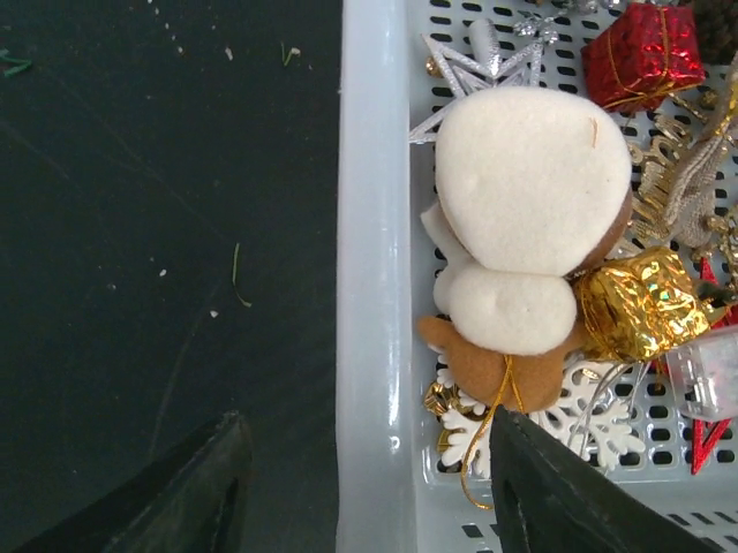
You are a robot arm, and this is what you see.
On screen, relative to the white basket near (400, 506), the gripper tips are higher.
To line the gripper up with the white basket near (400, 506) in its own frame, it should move 0.010 m right and 0.079 m down.
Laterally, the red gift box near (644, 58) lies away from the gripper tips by 0.111 m right.
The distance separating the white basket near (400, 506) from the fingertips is 0.091 m.
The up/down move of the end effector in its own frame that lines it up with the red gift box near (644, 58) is 0.074 m up.
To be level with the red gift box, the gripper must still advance 0.138 m.
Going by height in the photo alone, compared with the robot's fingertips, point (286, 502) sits lower.
